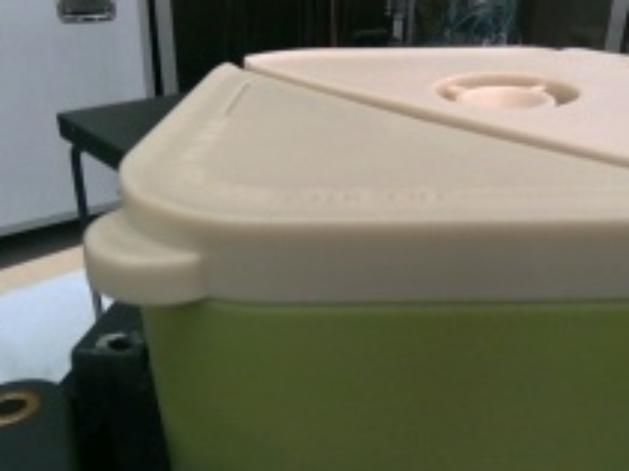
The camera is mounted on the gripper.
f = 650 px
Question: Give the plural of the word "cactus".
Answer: Cacti or cactuses.

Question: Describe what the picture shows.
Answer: A green container with a cream-colored lid fills much of the view, with a dark table and a white panel behind it and dark gripper parts at the lower left.

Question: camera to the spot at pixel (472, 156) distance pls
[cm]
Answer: 6.2 centimeters

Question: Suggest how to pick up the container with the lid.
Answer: Hold its sides, not the lid.

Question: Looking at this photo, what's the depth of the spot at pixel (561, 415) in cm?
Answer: 5.6 centimeters

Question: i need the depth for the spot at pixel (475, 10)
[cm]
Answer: 229.1 centimeters

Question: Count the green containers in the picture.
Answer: There is one green container.

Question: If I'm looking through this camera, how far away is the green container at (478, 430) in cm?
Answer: 5.7 centimeters

